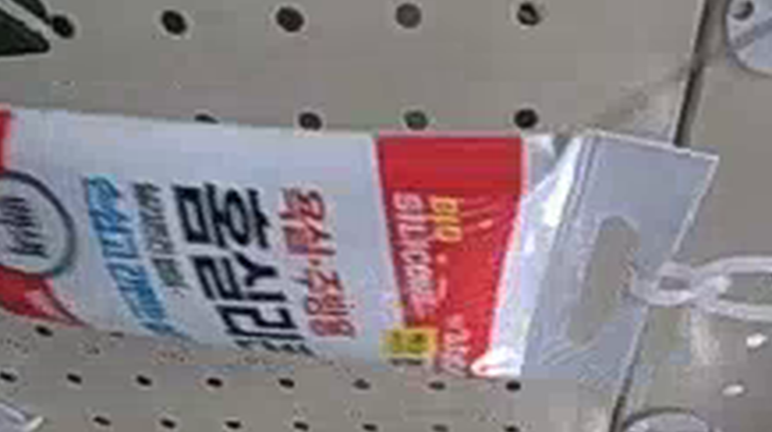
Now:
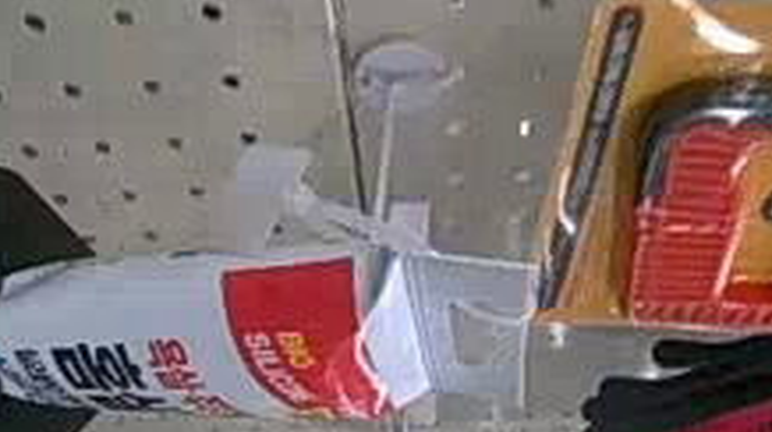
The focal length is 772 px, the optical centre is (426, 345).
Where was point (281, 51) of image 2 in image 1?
[564, 412]
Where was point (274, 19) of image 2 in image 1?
[567, 392]
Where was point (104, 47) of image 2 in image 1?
[412, 401]
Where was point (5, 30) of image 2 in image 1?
[335, 385]
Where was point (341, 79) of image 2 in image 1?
out of view
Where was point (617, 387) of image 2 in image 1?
out of view
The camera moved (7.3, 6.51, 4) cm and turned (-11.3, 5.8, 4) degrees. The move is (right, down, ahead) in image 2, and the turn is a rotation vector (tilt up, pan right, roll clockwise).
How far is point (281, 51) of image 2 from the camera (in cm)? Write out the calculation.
Match in image 1: (564, 412)
Lens distortion: small
Corrected for the turn = (564, 412) rotated by (11.3, -5.8, -4) degrees = (484, 252)
Shift in x = 484 - 281 = 203 px
Pixels from centre = 484 - 426 = 58 px
Depth = (focal length · move right - pixels from centre · move ahead) / shift = (772 · 7.3 - 58 · 4) / 203 = (5635.6 - 232) / 203 = 5403.6 / 203 = 26.6 cm
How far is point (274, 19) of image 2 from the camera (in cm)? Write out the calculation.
Match in image 1: (567, 392)
Lens distortion: small
Corrected for the turn = (567, 392) rotated by (11.3, -5.8, -4) degrees = (486, 232)
Shift in y = 232 - 19 = 213 px
Pixels from centre = 232 - 345 = -113 px
Depth = (focal length · move down - pixels from centre · move ahead) / shift = (772 · 6.51 - (-113) · 4) / 213 = (5025.72 - (-452)) / 213 = 5477.72 / 213 = 25.7 cm
